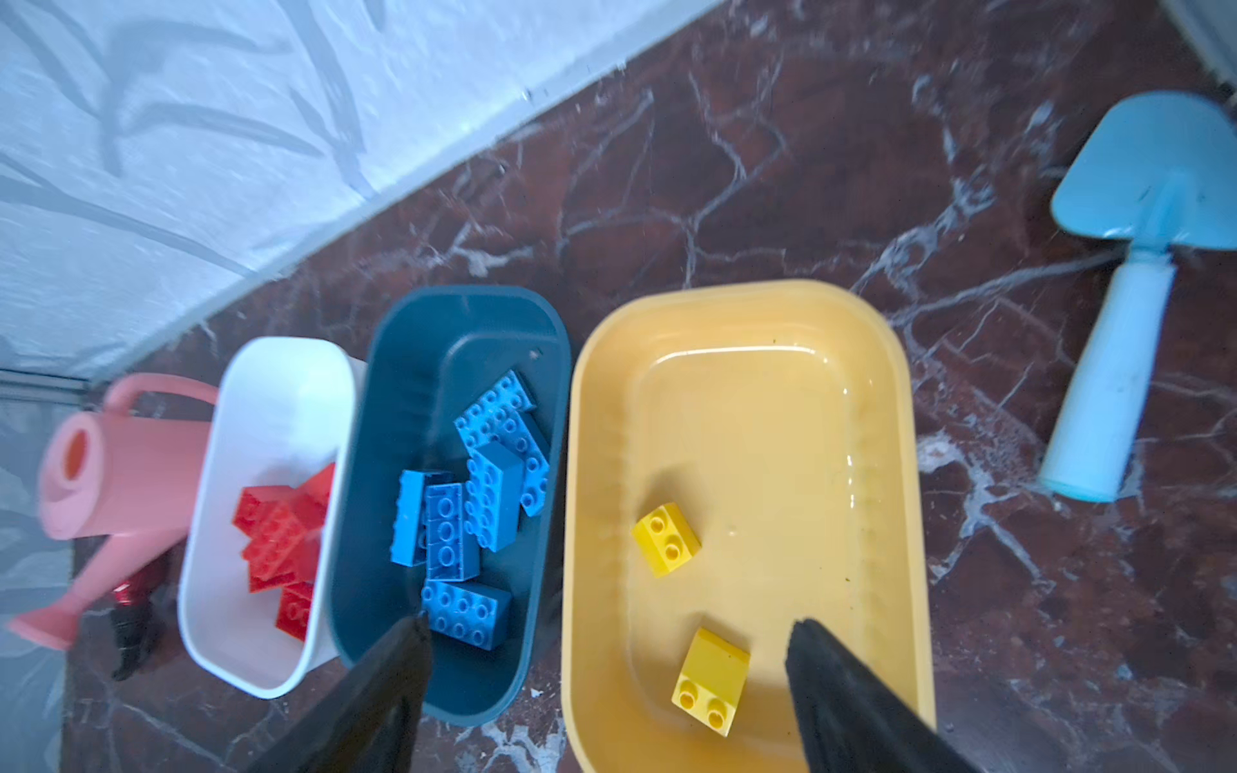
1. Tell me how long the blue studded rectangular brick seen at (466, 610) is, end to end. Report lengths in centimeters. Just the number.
6.5
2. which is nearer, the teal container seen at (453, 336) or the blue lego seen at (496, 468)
blue lego
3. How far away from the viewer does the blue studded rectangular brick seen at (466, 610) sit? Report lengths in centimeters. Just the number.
30.0
